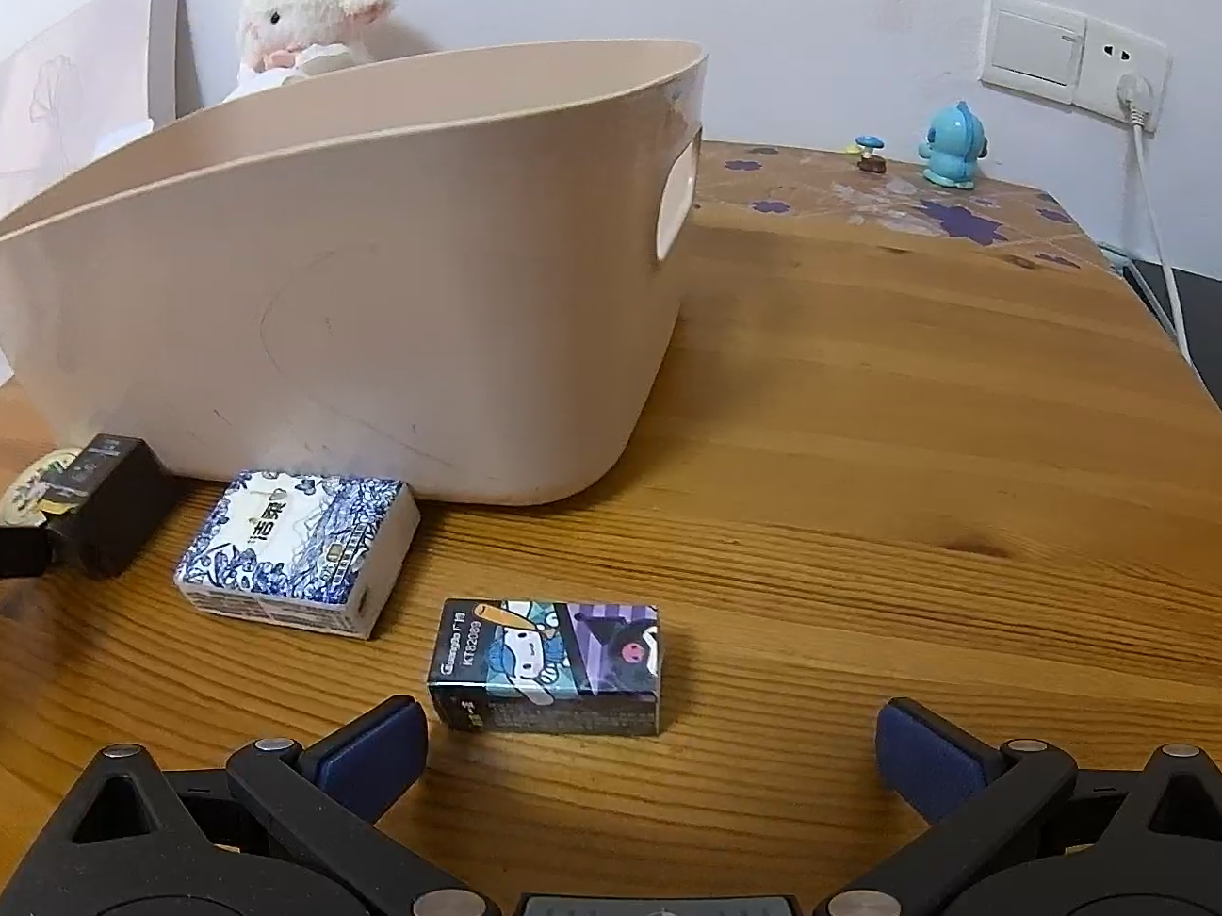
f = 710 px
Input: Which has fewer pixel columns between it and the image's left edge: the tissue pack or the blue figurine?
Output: the tissue pack
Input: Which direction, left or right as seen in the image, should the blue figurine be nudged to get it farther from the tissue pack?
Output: right
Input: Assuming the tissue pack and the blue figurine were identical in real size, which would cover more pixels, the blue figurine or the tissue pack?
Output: the tissue pack
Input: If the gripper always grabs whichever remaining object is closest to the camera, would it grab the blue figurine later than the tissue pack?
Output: yes
